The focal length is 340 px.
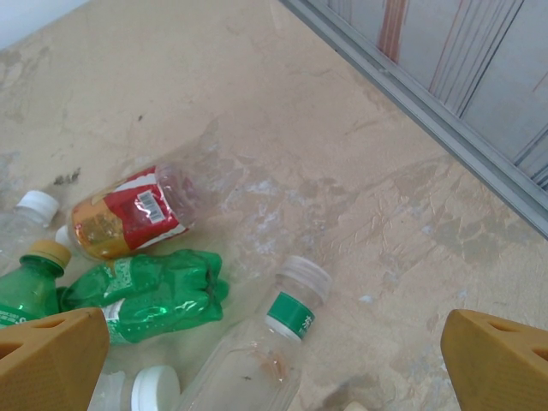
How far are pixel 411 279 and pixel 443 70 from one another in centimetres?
22.3

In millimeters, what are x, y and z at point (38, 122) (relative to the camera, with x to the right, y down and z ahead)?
(-278, -97, 398)

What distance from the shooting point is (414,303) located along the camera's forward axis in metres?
0.254

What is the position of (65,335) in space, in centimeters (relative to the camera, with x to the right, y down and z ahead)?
(-4.8, 3.0, 7.7)

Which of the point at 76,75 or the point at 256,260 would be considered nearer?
the point at 256,260

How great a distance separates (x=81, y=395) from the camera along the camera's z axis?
0.275 feet

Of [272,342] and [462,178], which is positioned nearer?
[272,342]

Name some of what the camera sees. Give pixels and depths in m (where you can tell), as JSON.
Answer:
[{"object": "crushed green bottle", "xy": [155, 295], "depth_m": 0.241}, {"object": "red-labelled bottle", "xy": [129, 215], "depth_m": 0.258}, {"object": "green neck band", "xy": [291, 314]}]

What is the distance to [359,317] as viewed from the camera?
0.256 m

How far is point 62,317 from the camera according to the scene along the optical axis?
0.275ft

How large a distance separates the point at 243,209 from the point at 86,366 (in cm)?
22.7

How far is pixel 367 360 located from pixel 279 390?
7.9cm

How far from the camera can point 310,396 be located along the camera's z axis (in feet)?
0.790

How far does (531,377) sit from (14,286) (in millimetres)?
286

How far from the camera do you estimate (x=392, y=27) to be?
1.225 feet

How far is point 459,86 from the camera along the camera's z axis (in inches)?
13.20

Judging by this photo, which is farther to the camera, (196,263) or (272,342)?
(196,263)

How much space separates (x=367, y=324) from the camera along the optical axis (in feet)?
0.831
